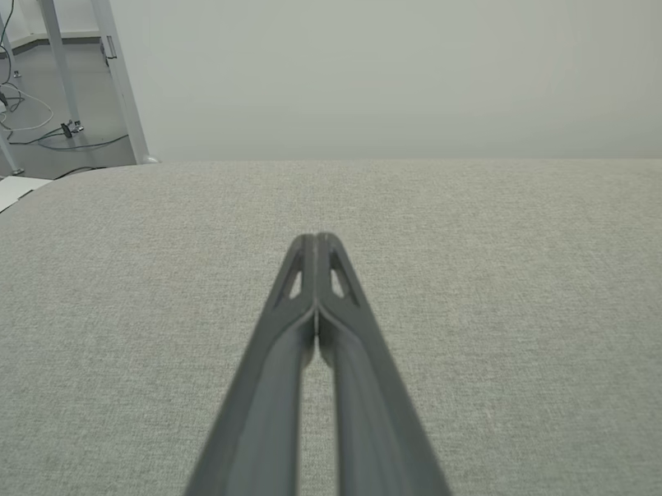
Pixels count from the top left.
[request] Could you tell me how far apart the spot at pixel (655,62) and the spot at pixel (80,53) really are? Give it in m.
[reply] About 3.087 m, straight-line.
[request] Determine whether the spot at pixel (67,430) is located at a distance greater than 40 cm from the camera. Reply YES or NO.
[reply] NO.
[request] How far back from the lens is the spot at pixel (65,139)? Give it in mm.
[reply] Its depth is about 1426 mm.
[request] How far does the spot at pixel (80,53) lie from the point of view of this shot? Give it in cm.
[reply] It's roughly 250.0 cm from the lens.
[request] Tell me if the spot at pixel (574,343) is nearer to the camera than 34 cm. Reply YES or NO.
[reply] YES.
